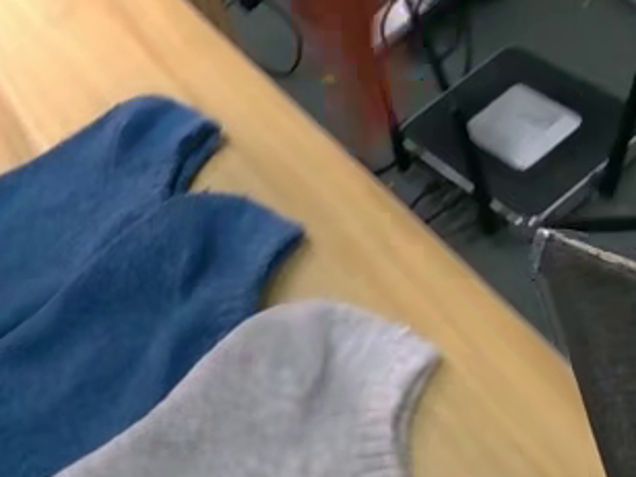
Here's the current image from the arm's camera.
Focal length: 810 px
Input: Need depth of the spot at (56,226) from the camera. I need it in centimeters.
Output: Estimated at 34.3 cm.
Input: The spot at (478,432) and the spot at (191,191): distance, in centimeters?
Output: Estimated: 14.7 cm.
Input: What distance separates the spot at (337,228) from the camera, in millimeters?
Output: Estimated at 320 mm.
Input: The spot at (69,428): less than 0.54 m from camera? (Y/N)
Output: Y
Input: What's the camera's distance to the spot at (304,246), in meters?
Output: Estimated at 0.315 m.
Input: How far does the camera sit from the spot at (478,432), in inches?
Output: Estimated at 10.6 in.
